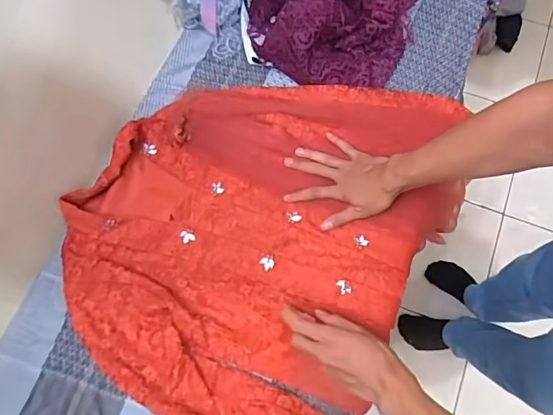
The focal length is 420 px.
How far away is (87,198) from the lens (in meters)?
0.679

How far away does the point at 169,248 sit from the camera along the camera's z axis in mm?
677

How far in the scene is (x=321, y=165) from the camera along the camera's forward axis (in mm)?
659

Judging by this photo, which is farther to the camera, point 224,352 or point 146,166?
point 146,166

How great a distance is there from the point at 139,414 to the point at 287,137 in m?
0.431

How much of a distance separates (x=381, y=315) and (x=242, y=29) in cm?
53.0

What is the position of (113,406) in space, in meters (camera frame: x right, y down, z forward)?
(-0.209, 0.259, 0.643)

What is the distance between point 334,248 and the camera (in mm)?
636

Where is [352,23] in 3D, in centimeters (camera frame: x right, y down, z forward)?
(12.4, -30.4, 65.3)

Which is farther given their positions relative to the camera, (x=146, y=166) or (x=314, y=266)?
(x=146, y=166)

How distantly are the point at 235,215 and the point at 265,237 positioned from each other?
0.191ft

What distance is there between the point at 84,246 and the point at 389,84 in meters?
0.538

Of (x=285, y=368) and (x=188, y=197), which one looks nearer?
(x=285, y=368)

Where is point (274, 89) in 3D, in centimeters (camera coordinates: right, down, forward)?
(-0.1, -20.0, 69.7)

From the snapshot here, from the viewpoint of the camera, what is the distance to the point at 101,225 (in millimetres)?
681

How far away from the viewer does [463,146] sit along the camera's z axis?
429 mm

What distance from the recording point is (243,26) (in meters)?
0.735

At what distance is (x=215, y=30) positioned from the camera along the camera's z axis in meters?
0.751

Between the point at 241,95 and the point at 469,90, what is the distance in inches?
43.35

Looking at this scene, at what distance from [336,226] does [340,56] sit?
289mm

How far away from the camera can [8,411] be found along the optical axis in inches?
26.14
